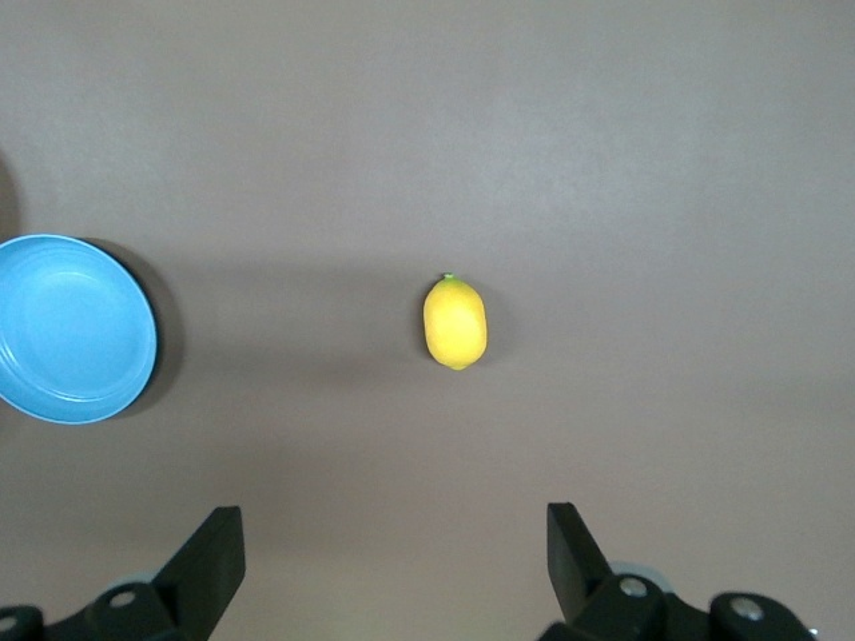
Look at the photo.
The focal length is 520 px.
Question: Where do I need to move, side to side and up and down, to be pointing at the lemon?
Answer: 37 millimetres right; 27 millimetres up.

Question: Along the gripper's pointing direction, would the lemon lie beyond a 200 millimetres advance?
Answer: Yes.

